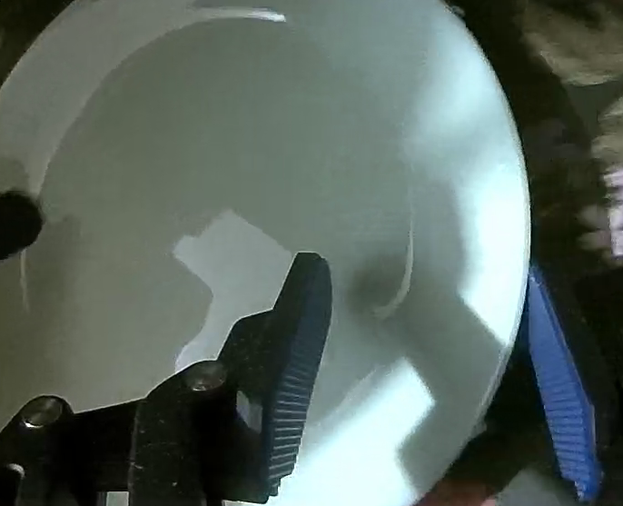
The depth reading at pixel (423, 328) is 4.9 inches.
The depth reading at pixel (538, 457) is 4.9 inches.
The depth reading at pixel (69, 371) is 6.6 inches.
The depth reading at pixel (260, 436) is 3.0 inches.
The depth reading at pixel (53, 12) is 7.6 inches.
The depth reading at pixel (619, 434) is 2.7 inches.
